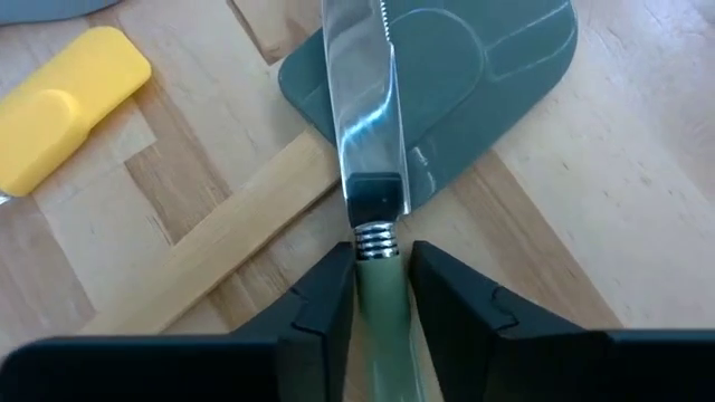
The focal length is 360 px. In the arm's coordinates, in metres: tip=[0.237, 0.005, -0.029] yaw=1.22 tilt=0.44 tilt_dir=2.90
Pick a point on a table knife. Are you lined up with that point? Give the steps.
Table knife: pixel (363, 123)
Going straight down, the gripper lands at: (390, 261)
Error right in the picture ≈ -0.008 m
Error up in the picture ≈ 0.036 m
Picture right, in the arm's axes = (cos(yaw), sin(yaw)) = (cos(1.22), sin(1.22)) = (0.344, 0.939)
Picture up, in the arm's axes = (-sin(yaw), cos(yaw)) = (-0.939, 0.344)
Move = error right × picture right + error up × picture up = -0.008 × (0.344, 0.939) + 0.036 × (-0.939, 0.344) = (-0.037, 0.005) m
Goal = tip + move = (0.237, 0.005) + (-0.037, 0.005) = (0.200, 0.010) m
Distance to move = √((-0.037)² + 0.005²) = 0.037 m
Lined up (within 0.02 m)? 0.037 ≥ 0.02, so no
